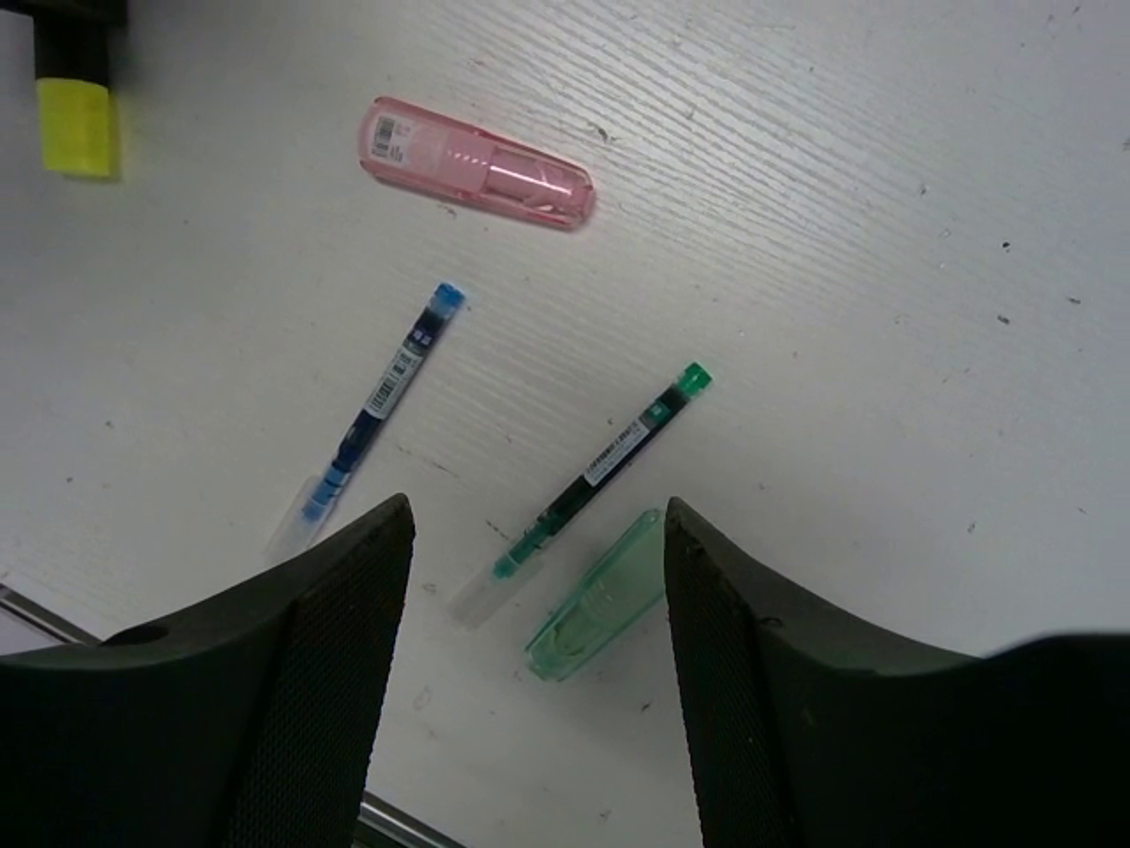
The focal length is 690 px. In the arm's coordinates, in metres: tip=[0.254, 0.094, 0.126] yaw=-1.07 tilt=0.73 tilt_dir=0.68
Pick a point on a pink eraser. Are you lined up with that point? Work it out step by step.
Pink eraser: at (475, 163)
Where the gripper would land, going straight down: (599, 427)
Offset right in the picture ≈ -0.042 m
Offset up in the picture ≈ 0.094 m
Picture right, in the arm's axes = (cos(yaw), sin(yaw)) = (cos(-1.07), sin(-1.07)) = (0.480, -0.877)
Picture up, in the arm's axes = (-sin(yaw), cos(yaw)) = (0.877, 0.480)
Move = offset right × picture right + offset up × picture up = -0.042 × (0.480, -0.877) + 0.094 × (0.877, 0.480) = (0.062, 0.082) m
New position = tip + move = (0.254, 0.094) + (0.062, 0.082) = (0.316, 0.176) m
Distance to move = √(0.062² + 0.082²) = 0.103 m
Lined up (within 0.02 m)? 0.103 ≥ 0.02, so no
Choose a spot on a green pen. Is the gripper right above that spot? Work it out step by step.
Green pen: at (602, 469)
Where the gripper would land, going straight down: (599, 427)
Offset right in the picture ≈ 0.003 m
Offset up in the picture ≈ -0.014 m
Picture right, in the arm's axes = (cos(yaw), sin(yaw)) = (cos(-1.07), sin(-1.07)) = (0.480, -0.877)
Picture up, in the arm's axes = (-sin(yaw), cos(yaw)) = (0.877, 0.480)
Move = offset right × picture right + offset up × picture up = 0.003 × (0.480, -0.877) + (-0.014) × (0.877, 0.480) = (-0.011, -0.009) m
New position = tip + move = (0.254, 0.094) + (-0.011, -0.009) = (0.243, 0.085) m
Distance to move = √((-0.011)² + (-0.009)²) = 0.014 m
Lined up (within 0.02 m)? 0.014 < 0.02, so yes
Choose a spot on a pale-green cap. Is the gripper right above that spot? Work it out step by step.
Pale-green cap: at (597, 617)
Where the gripper would land, going straight down: (599, 427)
Offset right in the picture ≈ 0.001 m
Offset up in the picture ≈ -0.073 m
Picture right, in the arm's axes = (cos(yaw), sin(yaw)) = (cos(-1.07), sin(-1.07)) = (0.480, -0.877)
Picture up, in the arm's axes = (-sin(yaw), cos(yaw)) = (0.877, 0.480)
Move = offset right × picture right + offset up × picture up = 0.001 × (0.480, -0.877) + (-0.073) × (0.877, 0.480) = (-0.064, -0.036) m
New position = tip + move = (0.254, 0.094) + (-0.064, -0.036) = (0.190, 0.058) m
Distance to move = √((-0.064)² + (-0.036)²) = 0.073 m
Lined up (within 0.02 m)? 0.073 ≥ 0.02, so no
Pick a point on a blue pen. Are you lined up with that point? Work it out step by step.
Blue pen: at (382, 414)
Where the gripper would land, going straight down: (599, 427)
Offset right in the picture ≈ -0.084 m
Offset up in the picture ≈ 0.004 m
Picture right, in the arm's axes = (cos(yaw), sin(yaw)) = (cos(-1.07), sin(-1.07)) = (0.480, -0.877)
Picture up, in the arm's axes = (-sin(yaw), cos(yaw)) = (0.877, 0.480)
Move = offset right × picture right + offset up × picture up = -0.084 × (0.480, -0.877) + 0.004 × (0.877, 0.480) = (-0.037, 0.076) m
New position = tip + move = (0.254, 0.094) + (-0.037, 0.076) = (0.217, 0.170) m
Distance to move = √((-0.037)² + 0.076²) = 0.085 m
Lined up (within 0.02 m)? 0.085 ≥ 0.02, so no
